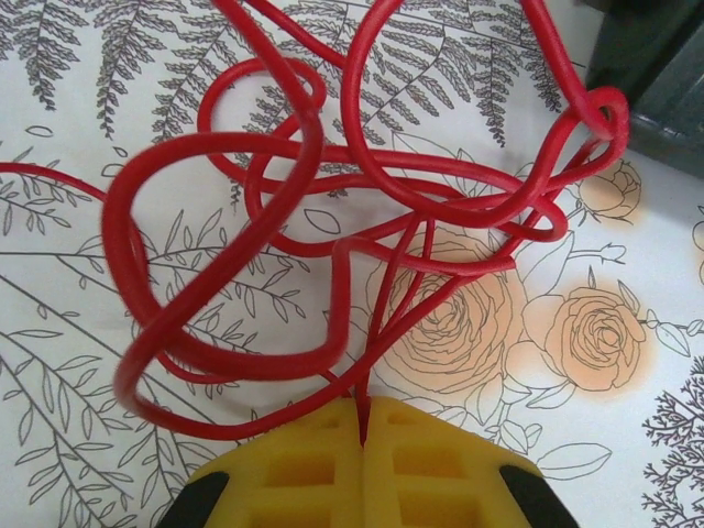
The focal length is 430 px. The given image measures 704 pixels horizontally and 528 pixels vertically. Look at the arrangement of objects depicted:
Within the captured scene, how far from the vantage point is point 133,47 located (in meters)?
0.095

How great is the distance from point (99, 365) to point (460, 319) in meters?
0.080

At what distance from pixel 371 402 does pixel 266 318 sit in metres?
0.029

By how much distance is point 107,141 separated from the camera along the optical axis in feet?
0.302

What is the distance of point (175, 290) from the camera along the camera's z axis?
9.2 centimetres

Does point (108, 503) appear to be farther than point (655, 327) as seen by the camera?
No

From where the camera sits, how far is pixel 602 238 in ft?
0.365

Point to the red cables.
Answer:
(330, 220)

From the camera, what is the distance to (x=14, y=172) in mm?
88

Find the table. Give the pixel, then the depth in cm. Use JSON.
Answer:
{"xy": [627, 440], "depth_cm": 10.7}

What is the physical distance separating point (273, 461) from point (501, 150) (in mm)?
88

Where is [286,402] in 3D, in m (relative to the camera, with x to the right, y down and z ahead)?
(-0.015, 0.030, 0.093)

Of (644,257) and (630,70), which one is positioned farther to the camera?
(644,257)

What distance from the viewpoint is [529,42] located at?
4.46 inches

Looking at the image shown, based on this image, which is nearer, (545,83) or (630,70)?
(630,70)

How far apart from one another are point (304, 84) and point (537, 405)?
3.75 inches

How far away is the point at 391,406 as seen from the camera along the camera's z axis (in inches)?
3.38

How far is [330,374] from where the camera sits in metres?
0.094

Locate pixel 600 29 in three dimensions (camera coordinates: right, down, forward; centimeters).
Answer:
(6.8, -6.5, 11.8)
